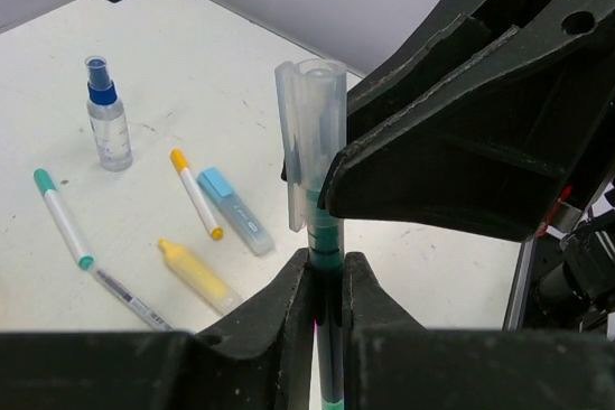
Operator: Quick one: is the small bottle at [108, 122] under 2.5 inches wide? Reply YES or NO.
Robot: YES
